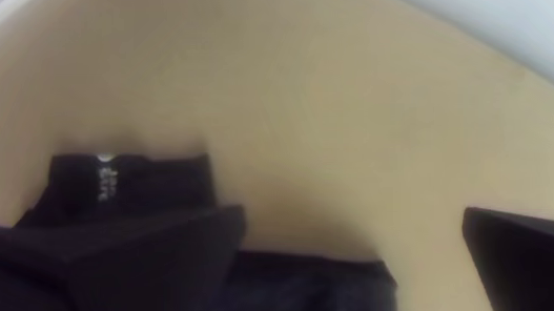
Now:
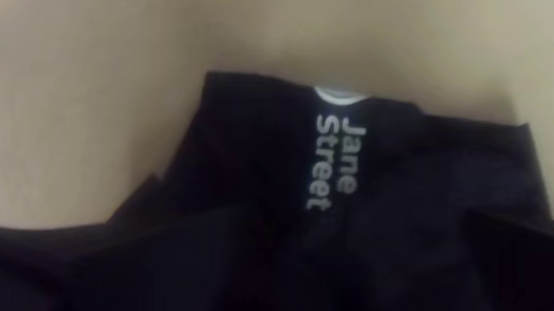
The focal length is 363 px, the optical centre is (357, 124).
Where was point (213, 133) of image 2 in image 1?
[53, 183]
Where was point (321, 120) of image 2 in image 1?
[100, 171]
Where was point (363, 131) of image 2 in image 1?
[116, 173]
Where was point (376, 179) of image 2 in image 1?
[115, 192]
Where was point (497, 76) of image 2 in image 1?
[195, 130]
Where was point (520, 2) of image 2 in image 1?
[221, 81]
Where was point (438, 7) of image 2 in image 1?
[167, 99]
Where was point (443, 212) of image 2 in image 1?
[140, 202]
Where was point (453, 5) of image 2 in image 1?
[176, 95]
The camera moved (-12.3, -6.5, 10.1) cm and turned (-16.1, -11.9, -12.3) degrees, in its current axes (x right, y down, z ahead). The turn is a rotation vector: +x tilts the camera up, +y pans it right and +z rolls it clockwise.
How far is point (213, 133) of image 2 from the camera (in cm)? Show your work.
In image 1: (53, 183)
Lens distortion: too large to triangulate
Depth ≈ 13.4 cm
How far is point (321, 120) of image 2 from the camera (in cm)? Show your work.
In image 1: (100, 171)
Lens distortion: too large to triangulate
Depth ≈ 13.8 cm
